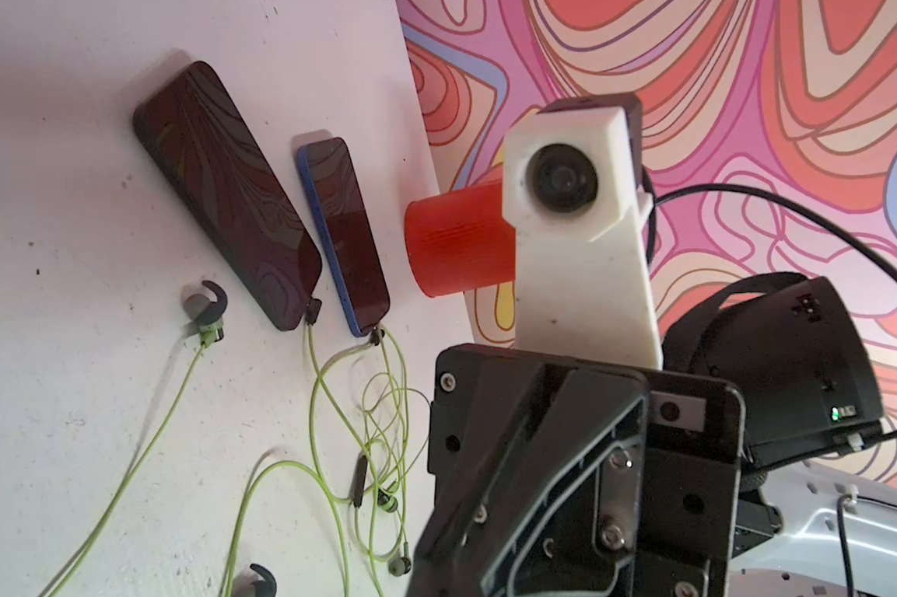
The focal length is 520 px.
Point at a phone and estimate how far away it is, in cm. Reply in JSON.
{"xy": [193, 131], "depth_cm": 28.1}
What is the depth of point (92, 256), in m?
0.222
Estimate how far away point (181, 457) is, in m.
0.247
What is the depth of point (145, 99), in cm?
26.3
